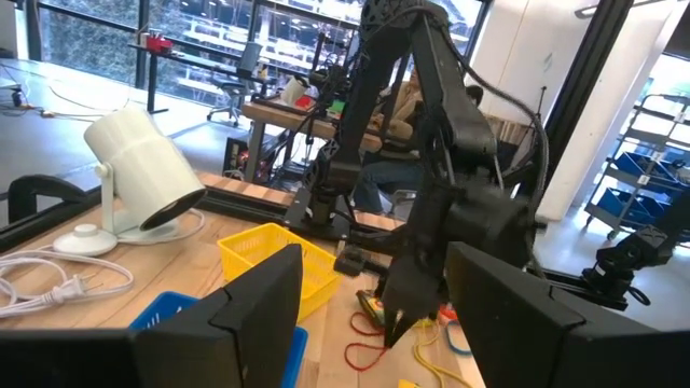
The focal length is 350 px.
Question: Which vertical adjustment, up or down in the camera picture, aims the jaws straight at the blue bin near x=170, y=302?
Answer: Down

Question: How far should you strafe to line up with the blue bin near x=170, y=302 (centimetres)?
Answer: 18.7cm left

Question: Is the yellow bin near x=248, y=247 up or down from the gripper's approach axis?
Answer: Down

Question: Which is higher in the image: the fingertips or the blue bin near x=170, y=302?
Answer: The fingertips

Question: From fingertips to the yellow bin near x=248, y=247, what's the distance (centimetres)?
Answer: 43.4cm

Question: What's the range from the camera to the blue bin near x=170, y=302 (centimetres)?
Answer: 34.7cm

